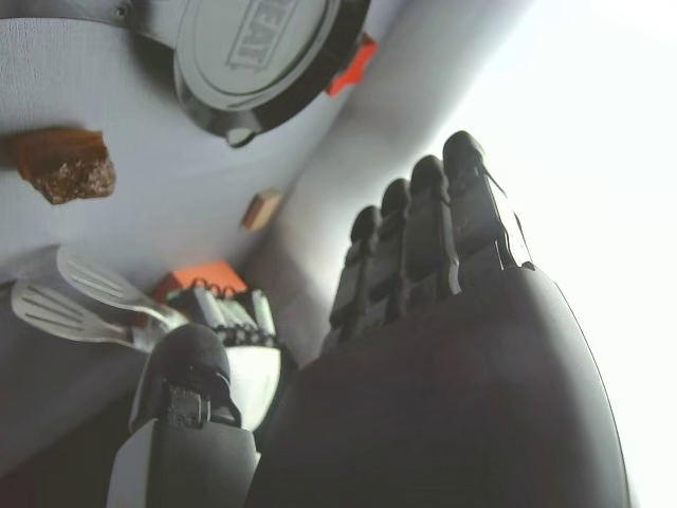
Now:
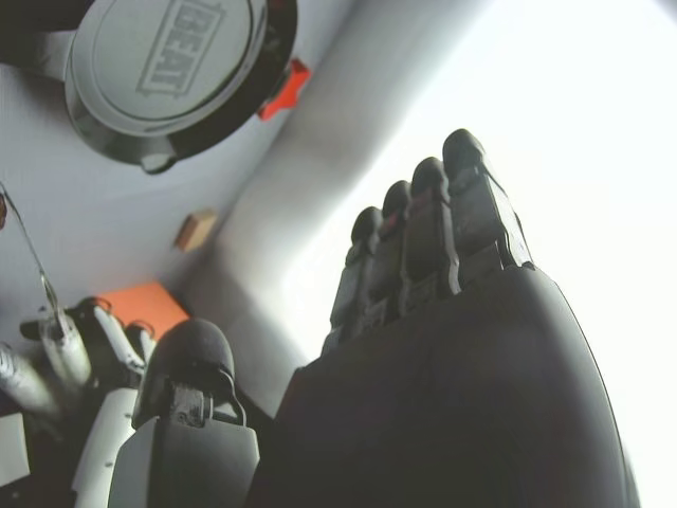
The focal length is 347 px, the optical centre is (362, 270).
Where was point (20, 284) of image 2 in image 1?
[115, 253]
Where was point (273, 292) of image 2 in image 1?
[330, 271]
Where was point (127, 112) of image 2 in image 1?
[216, 86]
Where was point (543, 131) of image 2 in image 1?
[621, 95]
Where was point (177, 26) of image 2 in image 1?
[264, 0]
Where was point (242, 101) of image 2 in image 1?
[314, 75]
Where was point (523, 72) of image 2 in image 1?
[600, 33]
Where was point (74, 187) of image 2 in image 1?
[166, 160]
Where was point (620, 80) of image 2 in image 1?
out of view
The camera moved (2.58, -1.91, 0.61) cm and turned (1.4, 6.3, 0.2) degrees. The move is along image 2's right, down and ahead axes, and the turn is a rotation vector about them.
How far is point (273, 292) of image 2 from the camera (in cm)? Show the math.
Same point in image 1: (330, 271)
Lens distortion: small
With the camera's turn undone = (330, 271) rotated by (-1.4, -6.3, -0.2) degrees = (291, 280)
Parallax in x = 291 − 273 = 18 px
Pixels from centre = 291 − 362 = -71 px
Depth = (focal length × move right − pixels from centre × move ahead) ÷ parallax = (347 × 2.58 − (-71) × 0.61) ÷ 18 = (895.26 − (-43.31)) ÷ 18 = 938.57 ÷ 18 = 52.1 cm
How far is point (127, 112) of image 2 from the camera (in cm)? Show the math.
Same point in image 1: (216, 86)
Lens distortion: small
With the camera's turn undone = (216, 86) rotated by (-1.4, -6.3, -0.2) degrees = (170, 88)
Parallax in x = 170 − 127 = 43 px
Pixels from centre = 170 − 362 = -192 px
Depth = (focal length × move right − pixels from centre × move ahead) ÷ parallax = (347 × 2.58 − (-192) × 0.61) ÷ 43 = (895.26 − (-117.12)) ÷ 43 = 1012.38 ÷ 43 = 23.5 cm
